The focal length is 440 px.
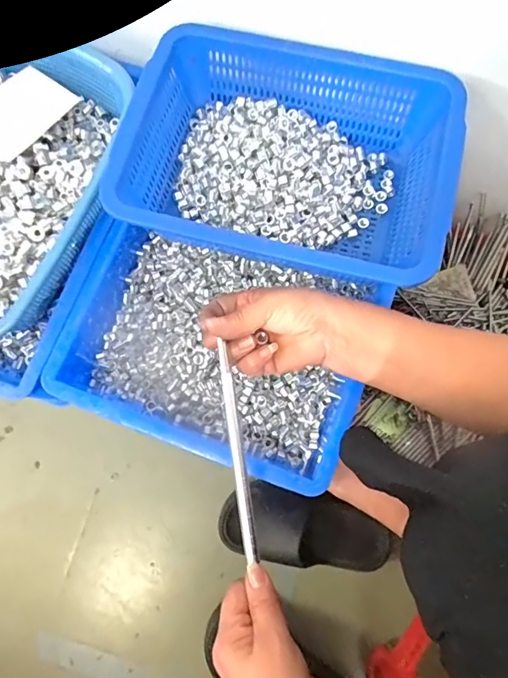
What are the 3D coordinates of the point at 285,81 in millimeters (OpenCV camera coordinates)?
(33, -277, 468)

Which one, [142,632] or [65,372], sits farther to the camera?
[142,632]

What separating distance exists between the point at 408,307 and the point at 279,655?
46.5 centimetres

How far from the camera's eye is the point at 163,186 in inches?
18.70

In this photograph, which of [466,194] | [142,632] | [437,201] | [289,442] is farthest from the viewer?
[142,632]

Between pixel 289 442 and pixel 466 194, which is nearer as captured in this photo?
pixel 289 442

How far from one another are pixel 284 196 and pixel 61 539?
637 millimetres

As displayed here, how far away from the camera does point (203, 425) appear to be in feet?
1.602

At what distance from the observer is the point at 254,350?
0.394m

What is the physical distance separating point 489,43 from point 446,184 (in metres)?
0.274

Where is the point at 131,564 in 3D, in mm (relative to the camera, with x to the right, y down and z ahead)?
(-195, 360, 693)

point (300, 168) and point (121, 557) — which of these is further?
point (121, 557)

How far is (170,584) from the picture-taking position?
27.28 inches

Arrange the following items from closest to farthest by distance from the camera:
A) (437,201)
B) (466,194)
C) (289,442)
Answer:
(437,201)
(289,442)
(466,194)

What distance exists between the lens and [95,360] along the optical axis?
0.510 m

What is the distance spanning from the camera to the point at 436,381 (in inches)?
13.78

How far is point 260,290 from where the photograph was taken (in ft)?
1.321

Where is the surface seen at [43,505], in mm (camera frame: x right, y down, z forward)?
(-350, 276, 722)

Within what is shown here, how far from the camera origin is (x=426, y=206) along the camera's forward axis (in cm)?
39.8

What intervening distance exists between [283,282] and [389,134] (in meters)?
0.201

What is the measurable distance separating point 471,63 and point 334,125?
0.769 feet

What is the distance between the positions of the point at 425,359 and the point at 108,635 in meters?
0.652

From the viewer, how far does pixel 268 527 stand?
0.607 metres
